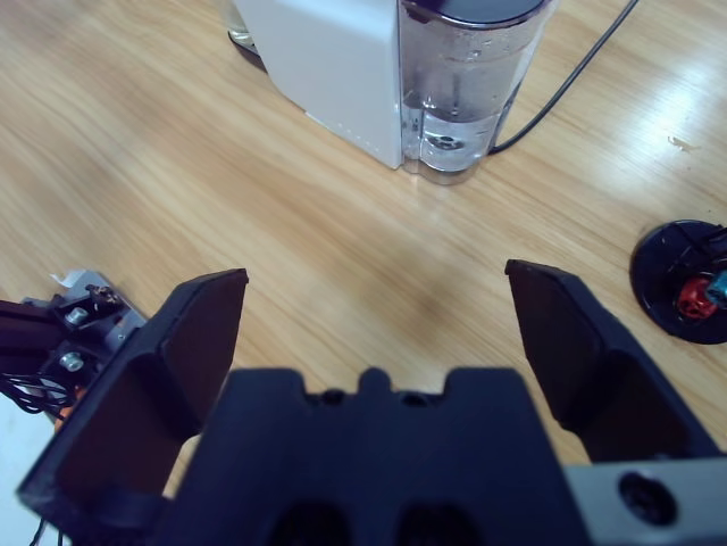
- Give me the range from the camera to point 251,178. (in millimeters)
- About 360 mm from the camera.
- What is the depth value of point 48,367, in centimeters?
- Around 28.0 cm.
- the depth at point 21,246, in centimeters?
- Looks like 36.9 cm.
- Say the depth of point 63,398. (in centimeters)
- Point 63,398 sits about 29.2 cm away.
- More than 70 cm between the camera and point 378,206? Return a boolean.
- false
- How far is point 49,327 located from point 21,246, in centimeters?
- They're about 17.1 cm apart.
